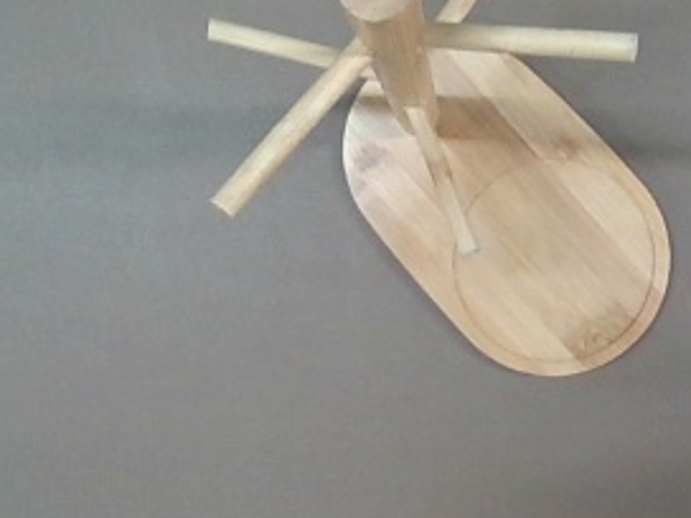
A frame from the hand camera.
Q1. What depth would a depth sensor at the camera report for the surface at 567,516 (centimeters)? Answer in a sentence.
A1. Looking through the camera, the surface at 567,516 is about 58.7 centimetres away.

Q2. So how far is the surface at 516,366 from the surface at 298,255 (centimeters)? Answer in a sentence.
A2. The vector from the surface at 516,366 to the surface at 298,255 has a length of 14.7 centimetres.

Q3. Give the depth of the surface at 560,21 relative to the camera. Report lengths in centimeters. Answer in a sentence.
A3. The photo places the surface at 560,21 at a depth of 58.8 centimetres.

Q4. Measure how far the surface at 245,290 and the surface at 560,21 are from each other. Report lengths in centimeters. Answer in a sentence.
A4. The estimated distance from the surface at 560,21 to the surface at 245,290 is 24.6 centimetres.

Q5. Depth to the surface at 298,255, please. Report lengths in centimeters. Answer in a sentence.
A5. The range from the camera to the surface at 298,255 is 60.6 centimetres.

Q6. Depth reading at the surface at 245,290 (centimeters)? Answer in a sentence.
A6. The surface at 245,290 is at a depth of 60.9 centimetres.

